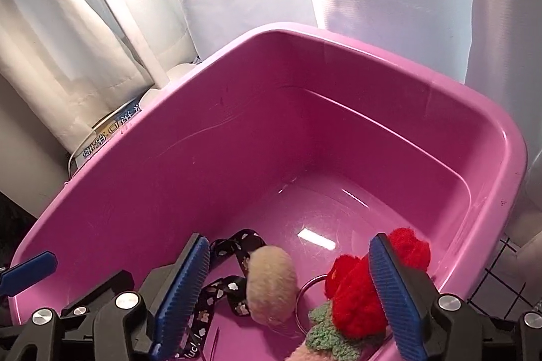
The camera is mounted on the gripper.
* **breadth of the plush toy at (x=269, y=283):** 4.6 centimeters
